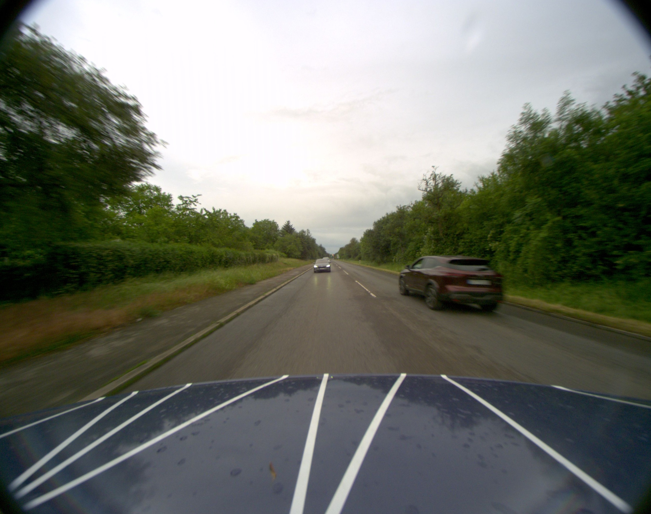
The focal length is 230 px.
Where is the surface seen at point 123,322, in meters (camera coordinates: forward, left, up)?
(5.29, 4.70, -1.45)

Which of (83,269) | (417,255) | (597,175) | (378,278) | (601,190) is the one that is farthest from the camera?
(417,255)

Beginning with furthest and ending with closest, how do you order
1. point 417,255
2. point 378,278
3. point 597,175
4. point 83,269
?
1. point 417,255
2. point 378,278
3. point 597,175
4. point 83,269

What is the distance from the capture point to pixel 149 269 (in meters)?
10.3

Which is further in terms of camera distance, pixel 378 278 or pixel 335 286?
pixel 378 278

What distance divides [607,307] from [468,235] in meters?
11.1

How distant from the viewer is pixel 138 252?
9.77 meters

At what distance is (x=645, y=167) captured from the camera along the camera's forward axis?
7.65 m

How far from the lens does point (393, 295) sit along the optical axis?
31.7ft

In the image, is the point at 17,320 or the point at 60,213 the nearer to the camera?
the point at 17,320

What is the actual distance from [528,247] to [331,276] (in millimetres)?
12584

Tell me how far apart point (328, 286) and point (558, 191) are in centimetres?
1131

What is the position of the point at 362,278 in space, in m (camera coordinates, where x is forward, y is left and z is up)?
(17.48, -2.74, -1.42)

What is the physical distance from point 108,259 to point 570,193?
20.6m

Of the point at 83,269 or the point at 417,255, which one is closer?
the point at 83,269

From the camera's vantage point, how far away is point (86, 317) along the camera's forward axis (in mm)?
5740

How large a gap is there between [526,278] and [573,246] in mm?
8114

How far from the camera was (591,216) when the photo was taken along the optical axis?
8.42 meters

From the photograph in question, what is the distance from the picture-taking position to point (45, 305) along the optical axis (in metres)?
6.14

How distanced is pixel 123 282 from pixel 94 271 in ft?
4.06

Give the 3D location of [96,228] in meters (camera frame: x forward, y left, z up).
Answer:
(10.30, 10.37, 1.38)

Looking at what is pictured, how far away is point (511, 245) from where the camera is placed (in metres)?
12.1

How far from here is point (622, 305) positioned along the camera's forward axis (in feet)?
23.5
